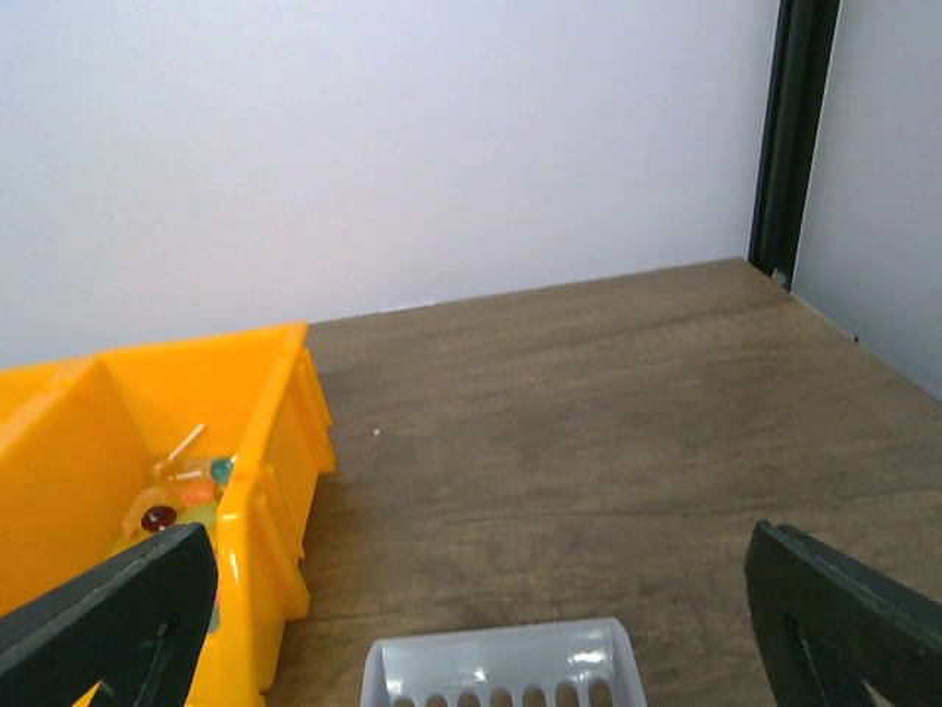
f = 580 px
Q: Along the gripper's axis, how far is the grey slotted scoop at (574, 662) ahead of the jaws (centimeters)? Tell me briefly.
A: Estimated 5.8 cm.
Q: Please report the distance between the lens and the orange bin at (86, 423). Report lengths in centimeters. Tell me briefly.
A: It's 28.5 cm away.
Q: right of the claw: the orange bin at (86, 423)?
A: no
Q: Does the end effector need a leftward or rightward shift to align with the grey slotted scoop at (574, 662)? Tell me briefly.
A: Pretty sure it's right.
Q: How much do I need to move up or down, in my own frame, to center the gripper on the grey slotted scoop at (574, 662) (centimeters)? Tell me briefly.
A: Moving 10.3 cm down aligns it.
